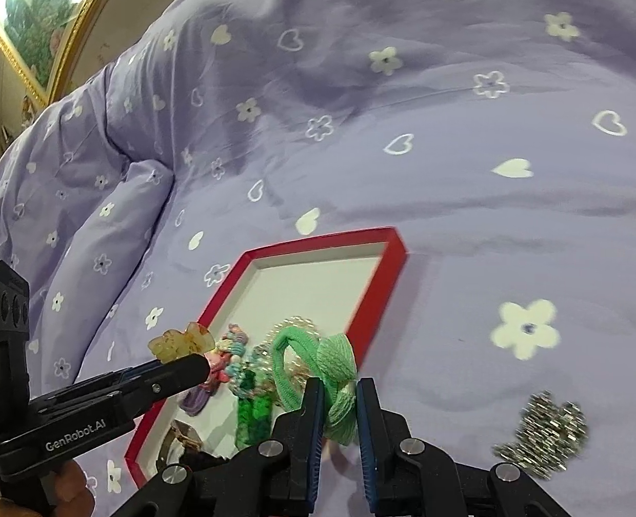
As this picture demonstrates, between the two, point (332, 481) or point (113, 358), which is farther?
point (113, 358)

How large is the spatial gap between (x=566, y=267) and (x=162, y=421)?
1.269ft

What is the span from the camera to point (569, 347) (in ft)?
0.424

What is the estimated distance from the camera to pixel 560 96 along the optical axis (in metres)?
0.240

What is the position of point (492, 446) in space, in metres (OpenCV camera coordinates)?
(0.089, 0.092, 0.121)

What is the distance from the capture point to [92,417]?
9.6 cm

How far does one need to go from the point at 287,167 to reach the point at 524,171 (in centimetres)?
32.0

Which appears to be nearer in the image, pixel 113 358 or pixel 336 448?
pixel 336 448

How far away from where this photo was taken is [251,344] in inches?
11.40

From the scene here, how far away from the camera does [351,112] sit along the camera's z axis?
41.3 centimetres

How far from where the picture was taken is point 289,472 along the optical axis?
66 mm

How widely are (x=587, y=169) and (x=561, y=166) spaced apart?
0.024m

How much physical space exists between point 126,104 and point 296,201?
23.38 inches

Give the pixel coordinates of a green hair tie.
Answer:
(325, 369)

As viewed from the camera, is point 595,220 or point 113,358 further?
point 113,358

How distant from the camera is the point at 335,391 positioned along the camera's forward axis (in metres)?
0.111

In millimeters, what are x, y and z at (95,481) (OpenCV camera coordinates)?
(-309, 278, 262)

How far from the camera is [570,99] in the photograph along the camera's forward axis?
231 mm
